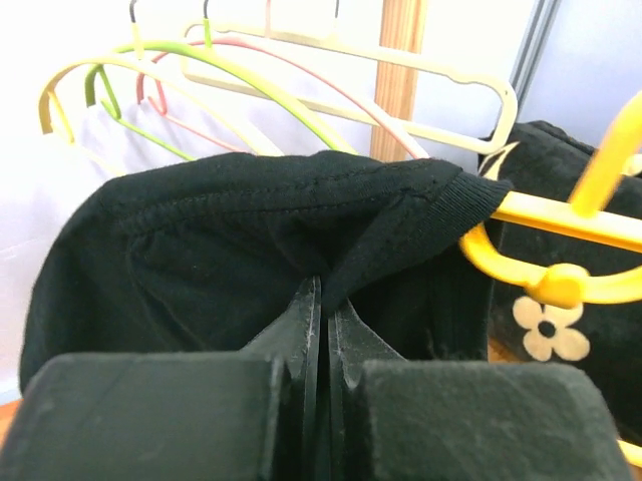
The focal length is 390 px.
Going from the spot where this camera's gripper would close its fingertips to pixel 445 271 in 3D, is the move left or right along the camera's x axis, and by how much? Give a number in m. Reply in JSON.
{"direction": "right", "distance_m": 0.040}

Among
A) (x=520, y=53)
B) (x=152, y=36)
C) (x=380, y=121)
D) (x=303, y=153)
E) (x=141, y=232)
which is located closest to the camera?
(x=141, y=232)

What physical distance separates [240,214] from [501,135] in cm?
30.2

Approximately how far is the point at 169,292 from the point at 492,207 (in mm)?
114

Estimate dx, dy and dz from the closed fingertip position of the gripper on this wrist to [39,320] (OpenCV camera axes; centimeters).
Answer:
(-11.5, 1.2, 0.7)

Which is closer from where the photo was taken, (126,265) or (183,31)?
(126,265)

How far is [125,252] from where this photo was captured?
14.2 cm

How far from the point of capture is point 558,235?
52.1 centimetres

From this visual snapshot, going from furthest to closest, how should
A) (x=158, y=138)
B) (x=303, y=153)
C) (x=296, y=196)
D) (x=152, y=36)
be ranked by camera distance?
1. (x=303, y=153)
2. (x=158, y=138)
3. (x=152, y=36)
4. (x=296, y=196)

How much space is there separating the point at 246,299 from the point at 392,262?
0.198 ft

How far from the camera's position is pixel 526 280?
4.23 inches

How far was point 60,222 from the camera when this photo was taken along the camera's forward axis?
0.500 m

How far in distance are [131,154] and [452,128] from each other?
56.7cm

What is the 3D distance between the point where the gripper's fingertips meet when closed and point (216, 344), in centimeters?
4.7

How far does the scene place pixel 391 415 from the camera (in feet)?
0.103

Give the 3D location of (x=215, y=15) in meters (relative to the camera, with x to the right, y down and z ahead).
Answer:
(-0.132, -0.270, 0.458)

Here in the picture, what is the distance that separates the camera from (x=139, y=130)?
47.6 cm

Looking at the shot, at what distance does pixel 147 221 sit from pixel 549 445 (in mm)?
130

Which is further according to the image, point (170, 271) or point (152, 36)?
point (152, 36)

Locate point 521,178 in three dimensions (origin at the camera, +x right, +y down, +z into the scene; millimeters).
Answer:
(292, -98, 586)

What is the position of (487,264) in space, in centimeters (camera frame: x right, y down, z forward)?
(4.5, 0.6, 11.1)

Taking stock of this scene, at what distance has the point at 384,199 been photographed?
100 millimetres

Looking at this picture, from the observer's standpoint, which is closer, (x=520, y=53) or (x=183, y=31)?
(x=183, y=31)

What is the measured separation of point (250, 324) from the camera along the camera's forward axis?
0.477 ft

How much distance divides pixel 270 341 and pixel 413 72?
15.69 inches

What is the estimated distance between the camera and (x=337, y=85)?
292mm

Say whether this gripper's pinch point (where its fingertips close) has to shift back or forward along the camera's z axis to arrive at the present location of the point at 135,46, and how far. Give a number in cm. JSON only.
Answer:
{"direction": "forward", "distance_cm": 9.8}
